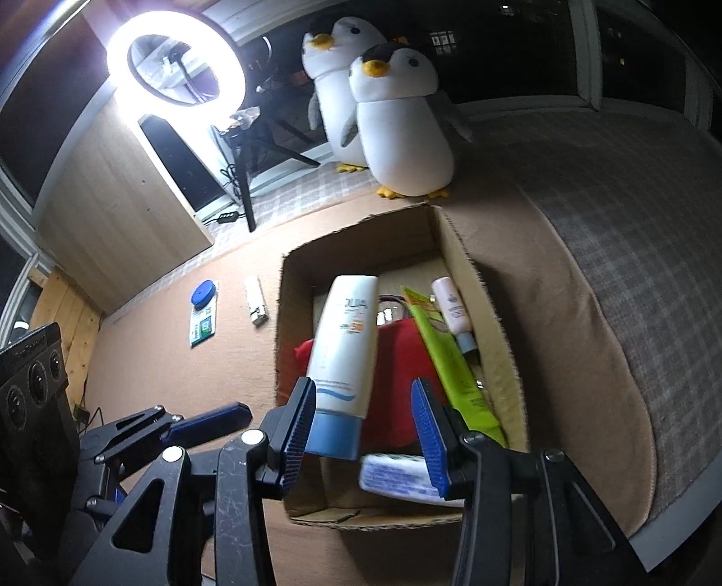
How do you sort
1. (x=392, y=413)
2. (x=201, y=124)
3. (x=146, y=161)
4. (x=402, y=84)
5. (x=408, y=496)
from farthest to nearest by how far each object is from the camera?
(x=201, y=124) → (x=146, y=161) → (x=402, y=84) → (x=392, y=413) → (x=408, y=496)

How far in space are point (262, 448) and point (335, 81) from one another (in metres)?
0.45

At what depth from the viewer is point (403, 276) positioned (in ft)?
0.97

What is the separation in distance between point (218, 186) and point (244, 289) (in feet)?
1.17

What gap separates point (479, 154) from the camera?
0.37 meters

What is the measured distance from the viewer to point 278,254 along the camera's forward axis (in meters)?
0.41

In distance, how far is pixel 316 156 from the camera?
51.9 centimetres

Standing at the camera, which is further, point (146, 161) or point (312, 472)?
point (146, 161)

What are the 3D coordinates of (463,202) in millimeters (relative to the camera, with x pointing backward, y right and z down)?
(-328, 132, -143)

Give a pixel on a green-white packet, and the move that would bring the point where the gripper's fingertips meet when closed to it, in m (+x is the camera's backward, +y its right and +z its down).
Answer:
(201, 328), offset (-0.251, -0.249, -0.012)

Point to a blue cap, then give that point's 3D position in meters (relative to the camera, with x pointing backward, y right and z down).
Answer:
(334, 435), at (-0.167, -0.018, 0.079)

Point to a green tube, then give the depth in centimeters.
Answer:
[447,356], 20.3 centimeters

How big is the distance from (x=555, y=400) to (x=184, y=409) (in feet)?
1.46

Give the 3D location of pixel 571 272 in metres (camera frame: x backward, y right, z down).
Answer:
(-0.231, 0.219, -0.042)

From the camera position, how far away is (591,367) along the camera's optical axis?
0.603 feet

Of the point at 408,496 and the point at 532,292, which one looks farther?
the point at 532,292

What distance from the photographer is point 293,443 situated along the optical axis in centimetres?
7.9

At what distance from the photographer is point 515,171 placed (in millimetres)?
327

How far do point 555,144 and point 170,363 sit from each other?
0.76 meters

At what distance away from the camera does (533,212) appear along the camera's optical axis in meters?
0.28

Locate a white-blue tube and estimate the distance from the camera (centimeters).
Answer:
(397, 478), 15.2 centimeters

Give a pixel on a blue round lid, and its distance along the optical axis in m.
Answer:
(203, 292), 0.401 m

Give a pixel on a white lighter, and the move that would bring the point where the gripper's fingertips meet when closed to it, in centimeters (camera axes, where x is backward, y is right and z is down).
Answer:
(256, 301), offset (-22.6, -14.3, -5.1)
